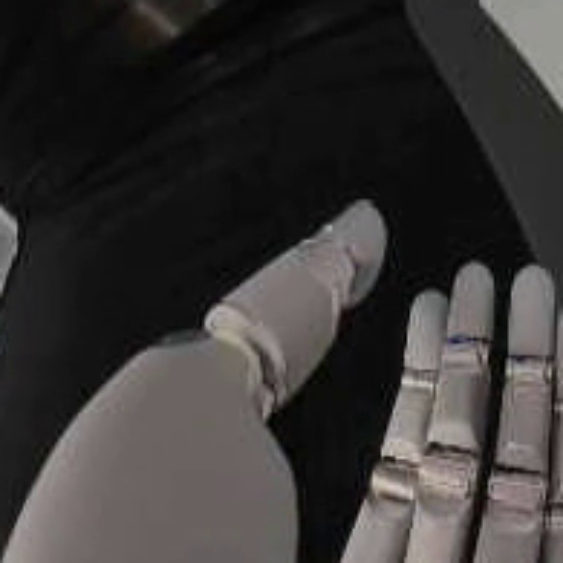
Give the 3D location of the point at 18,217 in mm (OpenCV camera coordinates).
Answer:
(-1380, -325, 1835)

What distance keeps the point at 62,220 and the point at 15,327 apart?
45.0cm

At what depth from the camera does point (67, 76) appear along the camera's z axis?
4.818ft

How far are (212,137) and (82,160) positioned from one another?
2.487 ft

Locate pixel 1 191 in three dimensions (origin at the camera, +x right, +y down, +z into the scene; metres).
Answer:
(-1.433, -0.431, 1.749)

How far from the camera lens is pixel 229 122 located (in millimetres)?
1522

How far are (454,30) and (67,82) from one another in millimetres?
1571

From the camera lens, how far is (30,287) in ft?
5.251

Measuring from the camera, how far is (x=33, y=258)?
169.1cm

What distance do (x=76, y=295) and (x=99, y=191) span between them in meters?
0.442

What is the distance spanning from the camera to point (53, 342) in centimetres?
137.5

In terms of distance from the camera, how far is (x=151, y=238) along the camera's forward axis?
4.613 ft

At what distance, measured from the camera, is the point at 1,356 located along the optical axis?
1482mm

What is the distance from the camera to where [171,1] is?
1.374 meters

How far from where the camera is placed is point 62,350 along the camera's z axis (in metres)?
1.334

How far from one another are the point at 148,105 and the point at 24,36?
23.58 inches

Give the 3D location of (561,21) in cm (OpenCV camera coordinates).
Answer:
(17.9, -15.0, 20.5)
